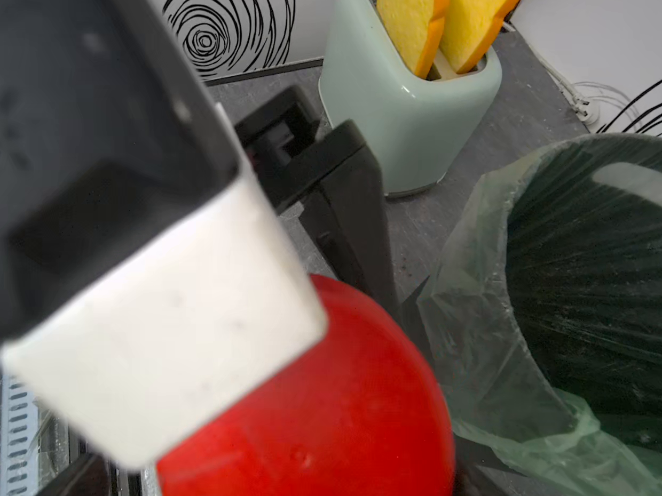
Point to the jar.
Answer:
(311, 476)

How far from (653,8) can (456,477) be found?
70.7cm

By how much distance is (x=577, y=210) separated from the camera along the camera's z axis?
310 millimetres

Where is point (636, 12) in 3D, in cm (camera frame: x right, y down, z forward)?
(40.8, -29.8, 58.6)

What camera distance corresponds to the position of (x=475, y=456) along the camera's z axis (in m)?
0.315

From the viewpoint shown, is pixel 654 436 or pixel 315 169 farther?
pixel 654 436

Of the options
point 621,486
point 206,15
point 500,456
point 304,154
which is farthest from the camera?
point 206,15

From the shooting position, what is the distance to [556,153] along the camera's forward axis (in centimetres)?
24.7

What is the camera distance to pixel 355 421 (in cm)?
7.6

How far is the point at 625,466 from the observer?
172 millimetres

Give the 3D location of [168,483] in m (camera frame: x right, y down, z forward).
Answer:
(-0.034, 0.046, 0.069)

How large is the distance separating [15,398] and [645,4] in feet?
3.003

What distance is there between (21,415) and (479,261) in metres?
0.455

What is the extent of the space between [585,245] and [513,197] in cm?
14.4

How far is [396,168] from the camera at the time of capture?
1.506 ft

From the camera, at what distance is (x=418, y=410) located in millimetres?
83

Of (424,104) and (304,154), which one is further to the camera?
(424,104)

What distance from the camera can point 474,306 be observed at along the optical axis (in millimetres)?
207
